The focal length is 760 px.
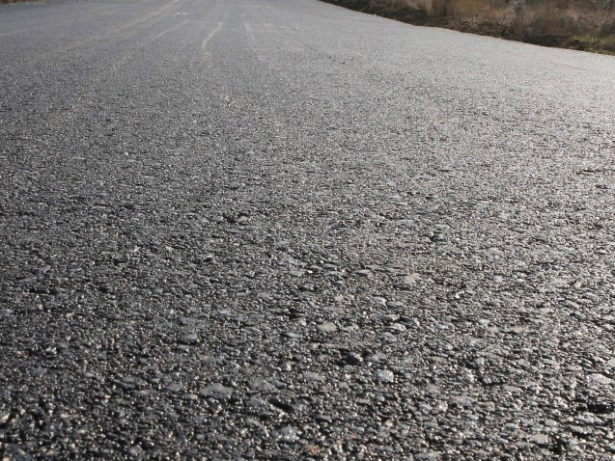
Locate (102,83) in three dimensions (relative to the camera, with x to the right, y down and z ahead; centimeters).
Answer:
(-160, -115, 575)

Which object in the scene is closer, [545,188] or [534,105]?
[545,188]

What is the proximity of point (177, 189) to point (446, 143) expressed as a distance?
1733mm

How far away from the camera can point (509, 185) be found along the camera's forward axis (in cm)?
333

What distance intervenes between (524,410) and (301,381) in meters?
0.43

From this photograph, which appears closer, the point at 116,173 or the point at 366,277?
the point at 366,277

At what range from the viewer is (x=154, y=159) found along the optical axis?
3.44 metres

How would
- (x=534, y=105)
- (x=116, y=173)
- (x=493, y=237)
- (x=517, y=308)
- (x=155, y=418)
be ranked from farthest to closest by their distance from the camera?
(x=534, y=105) > (x=116, y=173) > (x=493, y=237) > (x=517, y=308) > (x=155, y=418)

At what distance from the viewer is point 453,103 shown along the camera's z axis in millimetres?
5542

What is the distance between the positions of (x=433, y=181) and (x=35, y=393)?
2215 millimetres

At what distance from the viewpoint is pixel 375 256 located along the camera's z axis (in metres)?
2.36

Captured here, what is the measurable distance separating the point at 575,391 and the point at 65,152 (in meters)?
2.56

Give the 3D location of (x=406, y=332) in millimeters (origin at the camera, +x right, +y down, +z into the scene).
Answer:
(226, 234, 1857)

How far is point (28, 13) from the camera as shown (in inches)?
626

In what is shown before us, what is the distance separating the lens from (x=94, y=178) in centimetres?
305

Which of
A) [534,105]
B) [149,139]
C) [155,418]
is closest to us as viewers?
[155,418]

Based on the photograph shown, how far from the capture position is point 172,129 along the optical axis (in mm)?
4124

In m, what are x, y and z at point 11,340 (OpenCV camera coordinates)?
(-0.65, 0.24, 1.64)

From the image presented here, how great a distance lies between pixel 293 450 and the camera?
1350 mm

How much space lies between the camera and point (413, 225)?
2.70m

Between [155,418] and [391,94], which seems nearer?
[155,418]

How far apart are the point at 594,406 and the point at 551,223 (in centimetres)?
131

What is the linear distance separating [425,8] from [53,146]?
63.1 feet
